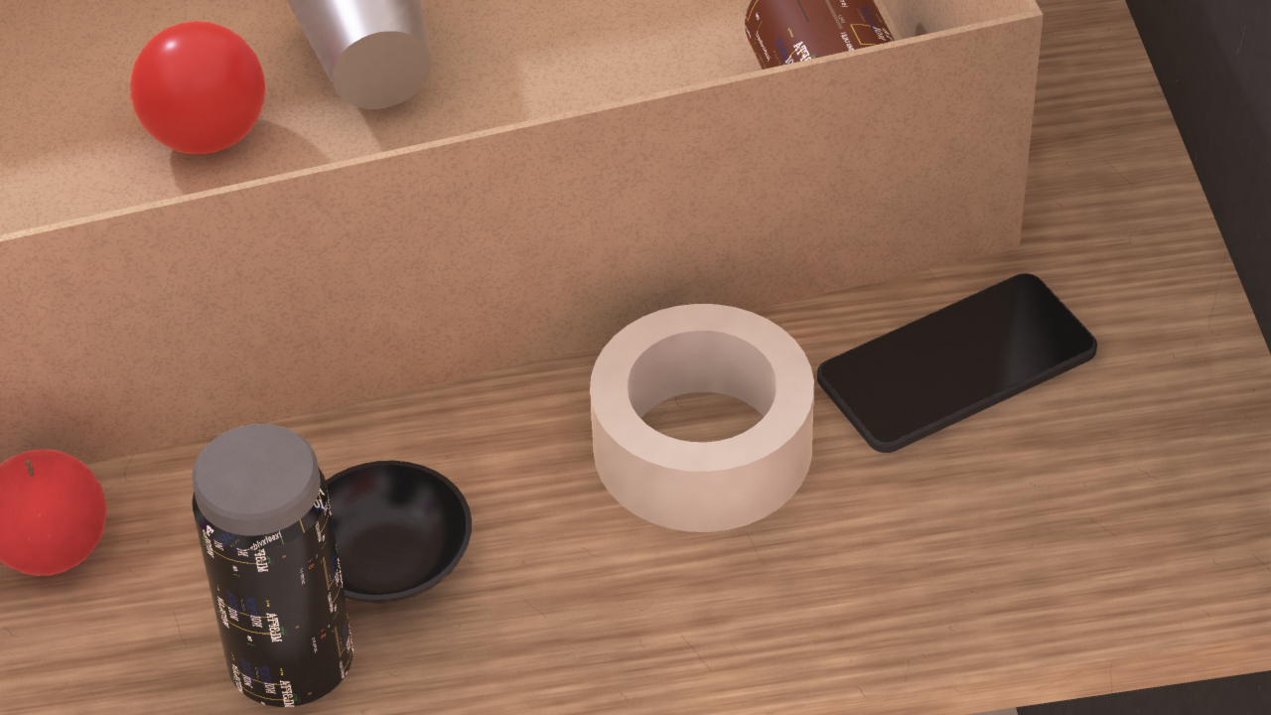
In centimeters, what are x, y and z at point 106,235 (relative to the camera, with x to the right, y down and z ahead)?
(-25.5, -5.9, 140.6)

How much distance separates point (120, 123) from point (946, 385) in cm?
51.1

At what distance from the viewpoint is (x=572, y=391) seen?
1543mm

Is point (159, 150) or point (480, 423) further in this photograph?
point (159, 150)

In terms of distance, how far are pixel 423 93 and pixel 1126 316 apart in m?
0.429

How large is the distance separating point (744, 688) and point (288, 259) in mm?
310

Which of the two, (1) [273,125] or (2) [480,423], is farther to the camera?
(1) [273,125]

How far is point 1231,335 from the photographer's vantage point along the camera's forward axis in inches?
61.32

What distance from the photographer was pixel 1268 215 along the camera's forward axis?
1519mm

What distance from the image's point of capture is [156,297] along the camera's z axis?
144.5cm

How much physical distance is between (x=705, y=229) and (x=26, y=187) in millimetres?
405

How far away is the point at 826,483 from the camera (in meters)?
1.496

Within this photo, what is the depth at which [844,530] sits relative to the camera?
147.5cm

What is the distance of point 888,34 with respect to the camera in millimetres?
1631

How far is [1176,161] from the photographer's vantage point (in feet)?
5.406

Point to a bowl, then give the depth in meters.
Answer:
(396,529), 1.478 meters

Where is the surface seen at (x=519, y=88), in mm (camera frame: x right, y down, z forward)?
(-67, -157, 1698)

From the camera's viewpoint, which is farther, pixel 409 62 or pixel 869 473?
pixel 409 62
